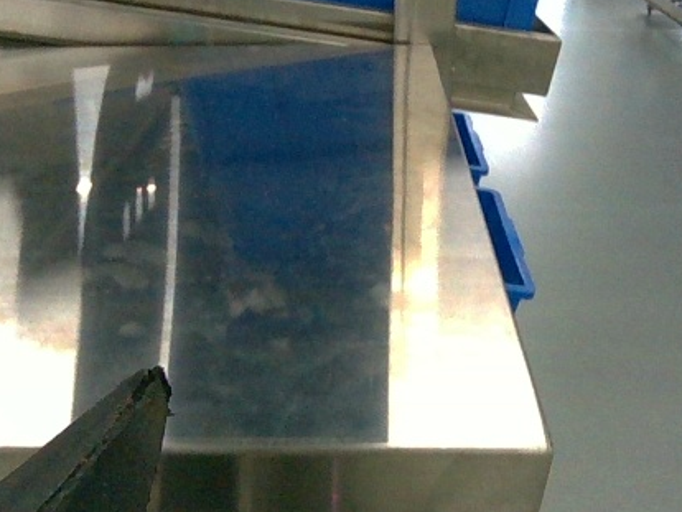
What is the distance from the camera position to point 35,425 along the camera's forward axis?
0.254m

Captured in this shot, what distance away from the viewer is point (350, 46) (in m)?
0.710

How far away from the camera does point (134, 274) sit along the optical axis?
0.342 m

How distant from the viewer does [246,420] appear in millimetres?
251

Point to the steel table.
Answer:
[244,241]

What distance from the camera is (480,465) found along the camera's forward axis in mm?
242

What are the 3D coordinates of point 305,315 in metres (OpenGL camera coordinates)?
(-0.016, -0.027, -0.307)

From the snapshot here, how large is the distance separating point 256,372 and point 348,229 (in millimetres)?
128

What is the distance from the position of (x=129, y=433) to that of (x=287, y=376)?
0.601ft

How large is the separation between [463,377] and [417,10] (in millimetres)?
525

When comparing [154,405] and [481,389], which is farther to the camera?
[481,389]

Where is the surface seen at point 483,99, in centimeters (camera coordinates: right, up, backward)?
(18.1, 19.9, -82.2)

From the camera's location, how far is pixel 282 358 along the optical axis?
28.1cm

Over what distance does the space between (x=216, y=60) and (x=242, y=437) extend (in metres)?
0.518

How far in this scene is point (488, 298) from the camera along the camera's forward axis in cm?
31.6

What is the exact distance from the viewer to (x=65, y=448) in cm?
8.4

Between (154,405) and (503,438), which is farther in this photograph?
(503,438)
